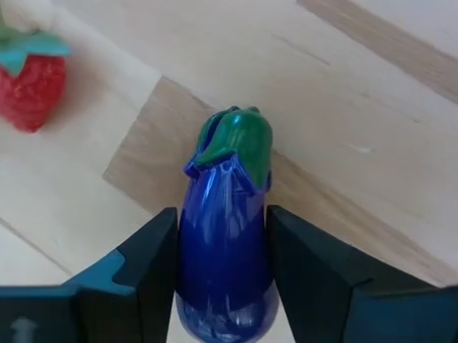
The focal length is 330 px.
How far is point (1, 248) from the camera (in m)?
0.139
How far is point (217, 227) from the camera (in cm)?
9.0
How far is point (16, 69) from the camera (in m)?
0.096
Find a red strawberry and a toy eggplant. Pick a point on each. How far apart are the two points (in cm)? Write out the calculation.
Red strawberry: pixel (7, 61), depth ≈ 9.6 cm
Toy eggplant: pixel (226, 292), depth ≈ 9.2 cm
Gap in the image plane ≈ 9.2 cm
Depth gap = 9.6 − 9.2 = 0.4 cm
Total distance = √(gap in the image plane² + depth gap²) = √(9.2² + 0.4²) = 9.2 cm
